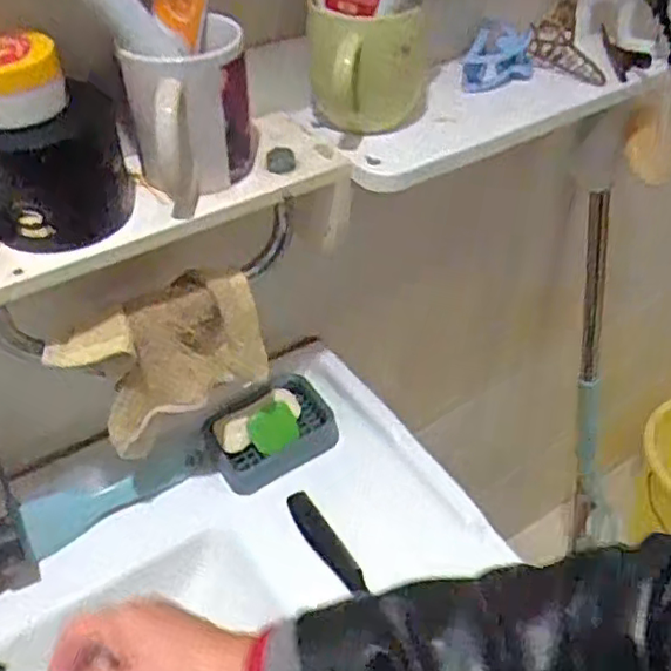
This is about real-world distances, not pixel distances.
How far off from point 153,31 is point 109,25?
0.084 ft

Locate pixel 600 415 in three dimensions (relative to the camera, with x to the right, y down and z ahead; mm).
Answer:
(587, 178, 1638)

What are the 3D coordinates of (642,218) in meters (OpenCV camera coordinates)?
(0.497, -0.189, 1.197)

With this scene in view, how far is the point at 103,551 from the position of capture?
64.1cm

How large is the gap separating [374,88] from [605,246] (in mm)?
790

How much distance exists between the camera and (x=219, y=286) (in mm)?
551

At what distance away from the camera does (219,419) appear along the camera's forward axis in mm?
693

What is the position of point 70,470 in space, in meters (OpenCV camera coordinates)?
(-0.233, 0.119, 0.654)

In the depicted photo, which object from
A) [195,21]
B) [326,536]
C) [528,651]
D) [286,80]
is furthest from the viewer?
[326,536]

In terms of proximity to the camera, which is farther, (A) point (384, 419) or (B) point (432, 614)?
(A) point (384, 419)

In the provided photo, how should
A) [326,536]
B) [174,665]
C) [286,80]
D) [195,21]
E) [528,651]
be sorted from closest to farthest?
1. [528,651]
2. [174,665]
3. [195,21]
4. [286,80]
5. [326,536]

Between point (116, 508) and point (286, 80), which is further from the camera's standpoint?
point (116, 508)

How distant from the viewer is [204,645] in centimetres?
42.8

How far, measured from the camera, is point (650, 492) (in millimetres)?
1382

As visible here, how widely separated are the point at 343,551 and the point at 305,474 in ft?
0.265

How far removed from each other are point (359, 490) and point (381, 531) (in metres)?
0.043

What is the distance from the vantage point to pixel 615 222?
1174 mm

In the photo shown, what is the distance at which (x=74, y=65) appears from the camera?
44.6cm

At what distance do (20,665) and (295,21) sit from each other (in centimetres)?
56.1

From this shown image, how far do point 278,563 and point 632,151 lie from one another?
0.556 meters

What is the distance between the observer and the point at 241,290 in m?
0.556

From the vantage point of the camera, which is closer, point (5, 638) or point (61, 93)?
point (61, 93)

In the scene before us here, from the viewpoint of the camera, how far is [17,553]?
58.5 centimetres
